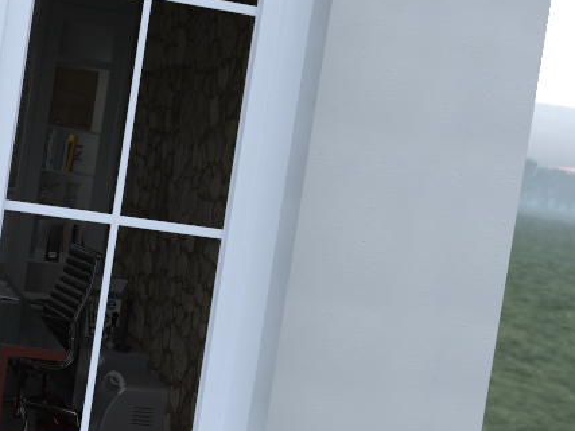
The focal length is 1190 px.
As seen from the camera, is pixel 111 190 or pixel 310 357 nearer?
pixel 310 357

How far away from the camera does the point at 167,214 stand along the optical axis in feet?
22.3

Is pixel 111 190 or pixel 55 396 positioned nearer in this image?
pixel 55 396

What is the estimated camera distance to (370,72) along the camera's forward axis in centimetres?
312

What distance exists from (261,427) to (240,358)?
179mm

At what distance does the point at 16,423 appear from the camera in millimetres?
6459

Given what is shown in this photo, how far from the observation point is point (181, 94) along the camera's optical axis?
22.6ft

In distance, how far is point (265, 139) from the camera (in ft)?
9.51

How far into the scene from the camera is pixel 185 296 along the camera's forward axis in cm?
620

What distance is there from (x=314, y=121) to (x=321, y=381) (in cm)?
67

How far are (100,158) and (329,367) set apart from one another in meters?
5.51

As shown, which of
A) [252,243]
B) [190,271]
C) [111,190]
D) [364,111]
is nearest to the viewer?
[252,243]

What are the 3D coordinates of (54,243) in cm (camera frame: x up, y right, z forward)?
(-20, -166, 839)

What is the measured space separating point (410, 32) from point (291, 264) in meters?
0.67

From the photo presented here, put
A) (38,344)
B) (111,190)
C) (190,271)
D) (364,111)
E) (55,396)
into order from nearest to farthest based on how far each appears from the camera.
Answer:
(364,111), (38,344), (190,271), (55,396), (111,190)

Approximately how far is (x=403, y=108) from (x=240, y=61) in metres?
2.80

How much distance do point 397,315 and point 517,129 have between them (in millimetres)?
587

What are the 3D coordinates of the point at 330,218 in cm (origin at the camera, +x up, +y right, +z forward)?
(-1, 11, 311)

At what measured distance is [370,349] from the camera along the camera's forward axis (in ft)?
10.4

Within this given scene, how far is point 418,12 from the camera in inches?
124

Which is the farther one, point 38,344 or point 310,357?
point 38,344

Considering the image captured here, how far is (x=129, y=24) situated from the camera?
8.40 metres

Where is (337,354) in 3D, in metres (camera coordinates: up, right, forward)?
(-0.36, 0.13, 3.15)
